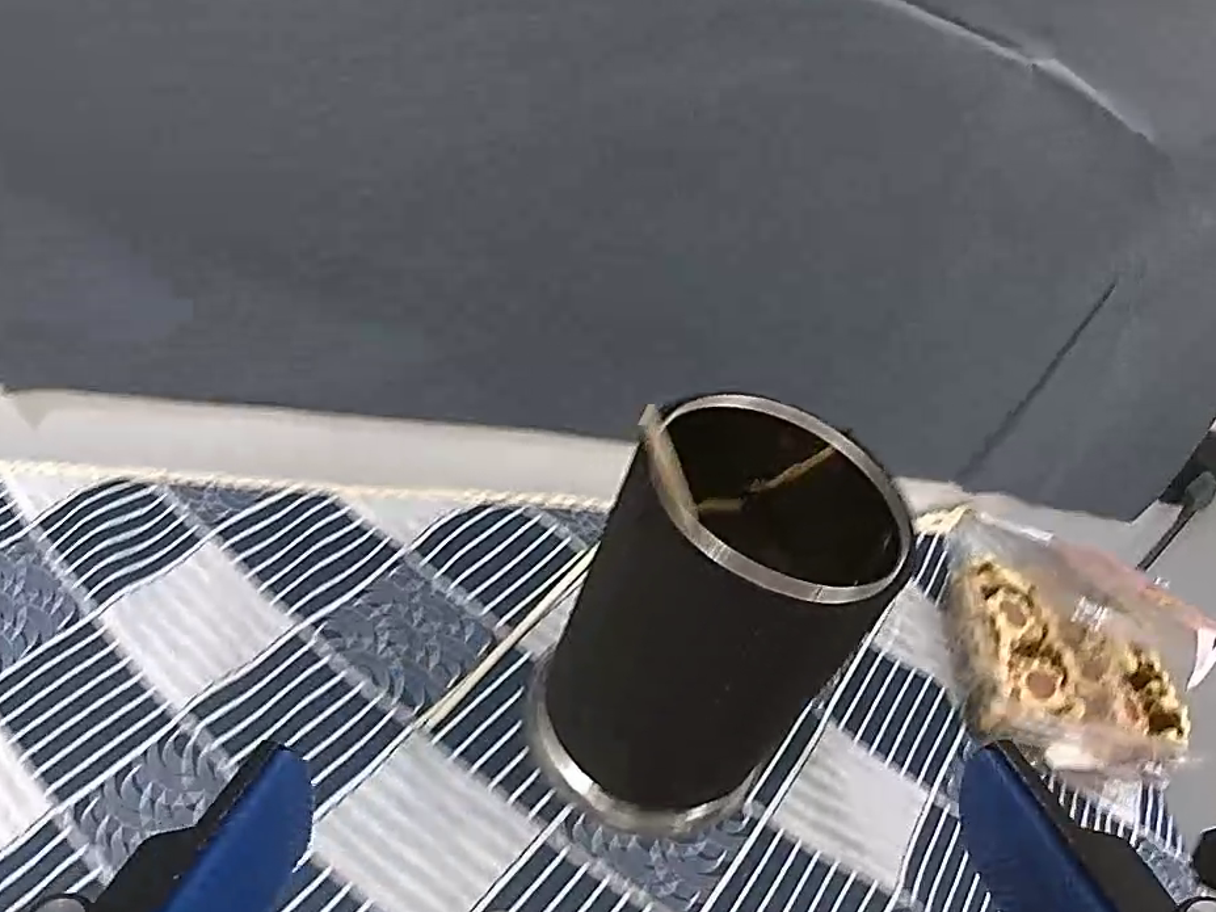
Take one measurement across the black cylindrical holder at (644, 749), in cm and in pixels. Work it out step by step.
Real size ≈ 19.0 cm
Edge pixels: (637, 831), (809, 416)
Apparent size = sqrt((809 - 637)^2 + (831 - 416)^2) = 449 px
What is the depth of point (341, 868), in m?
0.29
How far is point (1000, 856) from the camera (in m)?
0.10
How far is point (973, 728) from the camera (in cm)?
42.6
